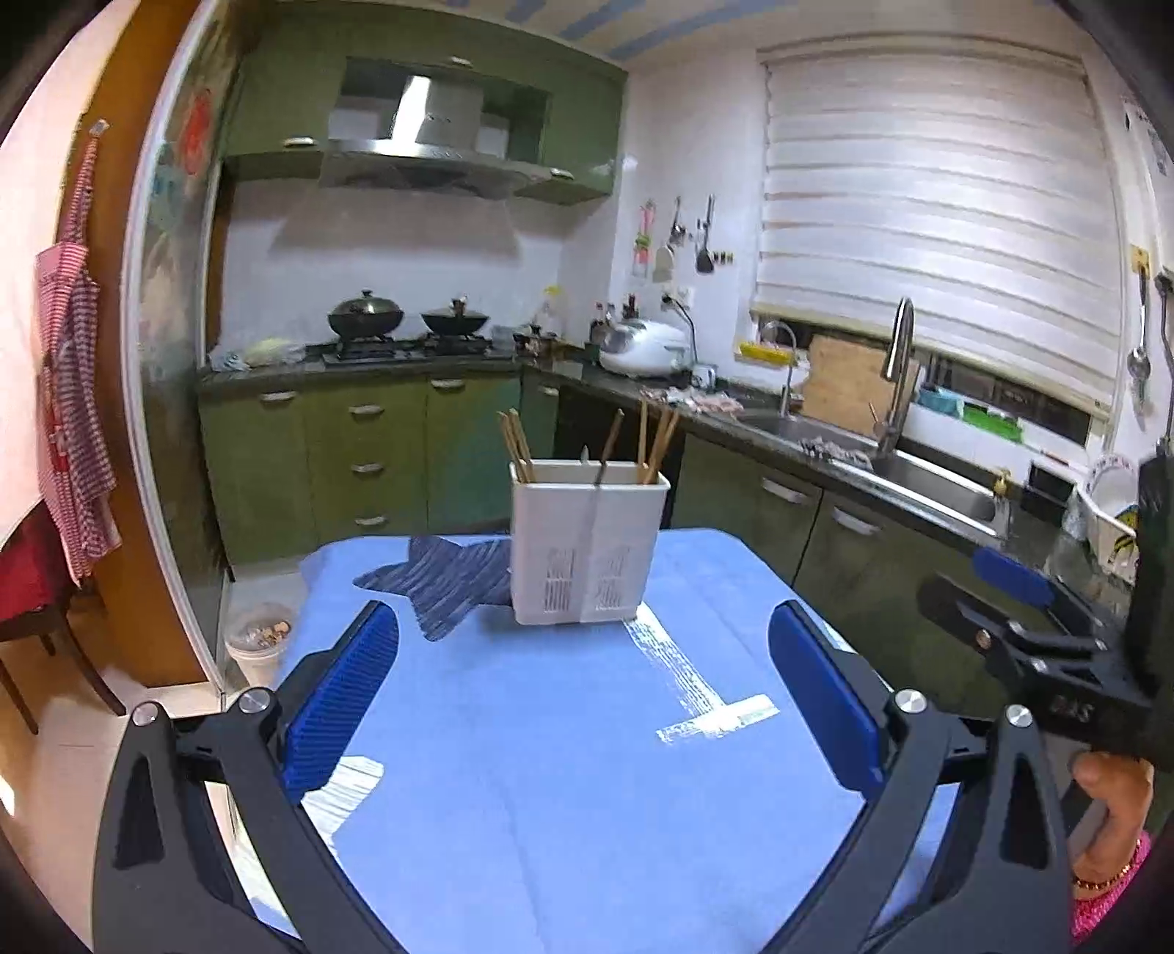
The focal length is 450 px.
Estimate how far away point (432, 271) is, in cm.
191.8
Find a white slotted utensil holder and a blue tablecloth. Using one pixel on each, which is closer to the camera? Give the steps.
White slotted utensil holder: pixel (589, 547), depth ≈ 42.2 cm
Blue tablecloth: pixel (558, 771), depth ≈ 28.6 cm
Compare the depths: 28.6 < 42.2
Closer: blue tablecloth
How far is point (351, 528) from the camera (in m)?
1.616
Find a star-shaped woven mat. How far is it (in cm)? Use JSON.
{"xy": [448, 584], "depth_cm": 49.4}
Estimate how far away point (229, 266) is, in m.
1.338
